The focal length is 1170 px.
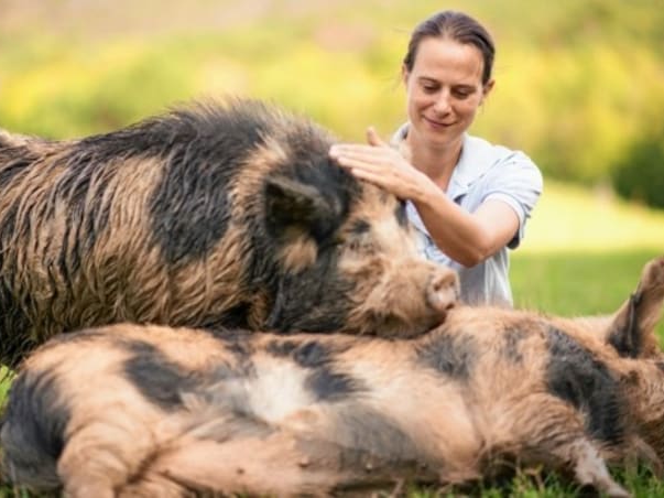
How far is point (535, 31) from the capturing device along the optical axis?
2239 inches

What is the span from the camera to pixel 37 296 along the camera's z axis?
4.58m

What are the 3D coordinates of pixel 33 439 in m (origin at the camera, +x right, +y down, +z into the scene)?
(-0.85, 0.54, 3.33)

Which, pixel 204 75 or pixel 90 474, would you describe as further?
pixel 204 75

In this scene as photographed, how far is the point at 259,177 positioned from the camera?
4420 millimetres

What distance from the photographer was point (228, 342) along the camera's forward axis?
12.2 ft

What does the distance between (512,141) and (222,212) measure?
36.6 meters

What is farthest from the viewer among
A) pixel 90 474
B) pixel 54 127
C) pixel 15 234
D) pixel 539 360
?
pixel 54 127

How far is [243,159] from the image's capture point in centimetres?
451

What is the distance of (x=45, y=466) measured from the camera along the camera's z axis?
3.31m

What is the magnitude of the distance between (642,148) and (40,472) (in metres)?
36.1

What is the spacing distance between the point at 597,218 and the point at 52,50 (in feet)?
79.7

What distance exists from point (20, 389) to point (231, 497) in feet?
2.35

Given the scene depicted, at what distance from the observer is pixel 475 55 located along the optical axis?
530 centimetres

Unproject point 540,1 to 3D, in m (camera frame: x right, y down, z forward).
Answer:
(10.81, -12.85, 61.36)

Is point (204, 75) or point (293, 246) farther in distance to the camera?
point (204, 75)

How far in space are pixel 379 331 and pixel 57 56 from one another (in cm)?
4274

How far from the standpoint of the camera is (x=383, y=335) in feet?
13.2

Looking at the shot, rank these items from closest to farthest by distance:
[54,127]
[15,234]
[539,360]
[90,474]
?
[90,474]
[539,360]
[15,234]
[54,127]

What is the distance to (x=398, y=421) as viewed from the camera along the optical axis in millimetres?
3549

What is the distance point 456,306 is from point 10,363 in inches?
73.6

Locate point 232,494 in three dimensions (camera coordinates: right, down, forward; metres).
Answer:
(-0.28, 0.69, 3.30)

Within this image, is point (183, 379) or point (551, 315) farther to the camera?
point (551, 315)
